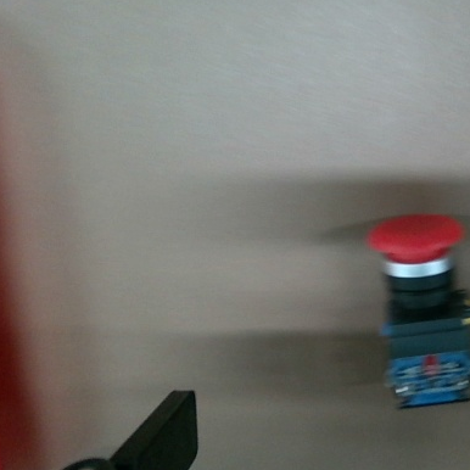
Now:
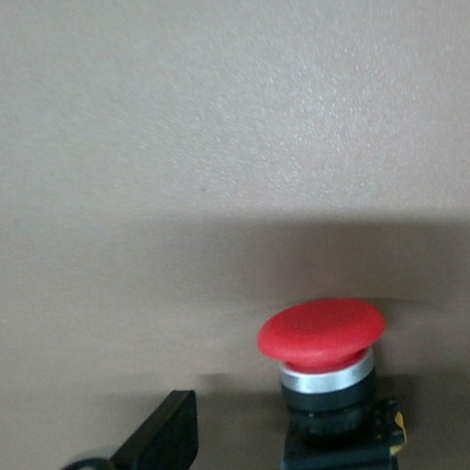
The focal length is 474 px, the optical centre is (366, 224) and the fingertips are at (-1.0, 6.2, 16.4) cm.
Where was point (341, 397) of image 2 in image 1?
[432, 280]
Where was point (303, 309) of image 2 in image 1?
[397, 221]
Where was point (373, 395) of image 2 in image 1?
[451, 285]
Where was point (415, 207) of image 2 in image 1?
out of view
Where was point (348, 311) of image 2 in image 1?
[436, 219]
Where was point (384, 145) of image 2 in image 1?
[459, 95]
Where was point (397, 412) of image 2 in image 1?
[468, 298]
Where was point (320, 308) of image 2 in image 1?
[414, 219]
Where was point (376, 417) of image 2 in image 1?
[453, 299]
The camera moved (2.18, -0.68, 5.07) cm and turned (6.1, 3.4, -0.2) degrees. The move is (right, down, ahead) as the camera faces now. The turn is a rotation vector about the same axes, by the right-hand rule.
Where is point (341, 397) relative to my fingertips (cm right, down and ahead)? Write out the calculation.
Same point in image 1: (432, 280)
Lens distortion: small
With the camera's turn undone = (432, 280) rotated by (-6.1, -3.4, 0.2) degrees = (404, 332)
Parallax in y = 332 − 397 = -65 px
Pixels from centre = 332 − 224 = 108 px
Depth = (focal length × move down − pixels from centre × move ahead) ÷ parallax = (474 × (-0.68) − 108 × 5.07) ÷ (-65) = (-322.32 − 547.56) ÷ (-65) = -869.88 ÷ (-65) = 13.4 cm
Right of the camera = (x − centre x) × depth ÷ focal length = (341 − 366) × 13.4 ÷ 474 = -0.7 cm
Down from the camera = (y − centre y) × depth ÷ focal length = (397 − 224) × 13.4 ÷ 474 = 4.9 cm
Offset = (right, down, depth) − fingertips = (-0.7, 4.9, 13.4) − (-1.0, 6.2, 16.4) = (0.3, -1.3, -3.0) cm
Is that point where the fingertips would close? maybe
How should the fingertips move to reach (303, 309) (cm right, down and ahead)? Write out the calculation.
Same point in image 1: (397, 221)
Lens distortion: small
With the camera's turn undone = (397, 221) rotated by (-6.1, -3.4, 0.2) degrees = (369, 272)
Parallax in x = 369 − 303 = 66 px
Pixels from centre = 369 − 366 = 3 px
Depth = (focal length × move right − pixels from centre × move ahead) ÷ parallax = (474 × 2.18 − 3 × 5.07) ÷ 66 = (1033.32 − 15.21) ÷ 66 = 1018.11 ÷ 66 = 15.4 cm
Right of the camera = (x − centre x) × depth ÷ focal length = (303 − 366) × 15.4 ÷ 474 = -2.0 cm
Down from the camera = (y − centre y) × depth ÷ focal length = (309 − 224) × 15.4 ÷ 474 = 2.8 cm
Offset = (right, down, depth) − fingertips = (-2.0, 2.8, 15.4) − (-1.0, 6.2, 16.4) = (-1.0, -3.4, -1.0) cm
Is that point where the fingertips would close? no
